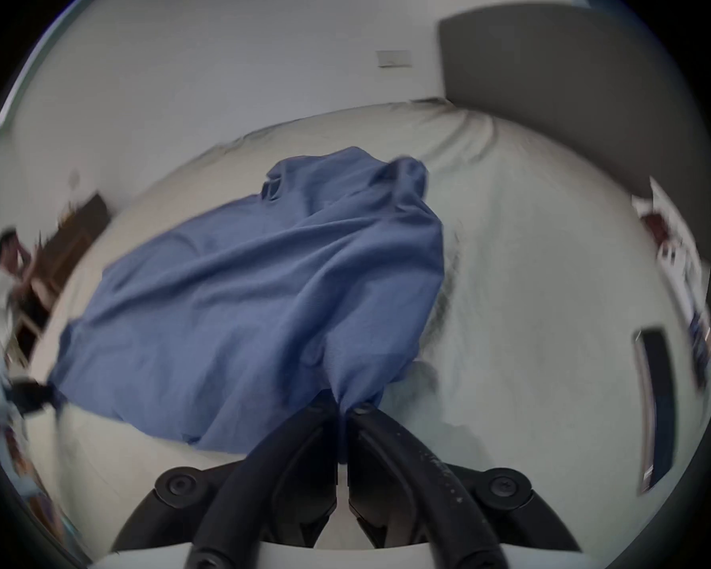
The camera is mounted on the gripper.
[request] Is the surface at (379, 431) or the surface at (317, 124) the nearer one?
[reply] surface at (379, 431)
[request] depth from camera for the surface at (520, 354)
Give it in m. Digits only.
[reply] 0.118
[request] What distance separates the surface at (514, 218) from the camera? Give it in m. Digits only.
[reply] 0.200
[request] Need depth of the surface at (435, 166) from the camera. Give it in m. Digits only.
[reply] 0.288
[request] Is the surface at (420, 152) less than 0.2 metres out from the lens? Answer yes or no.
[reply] no
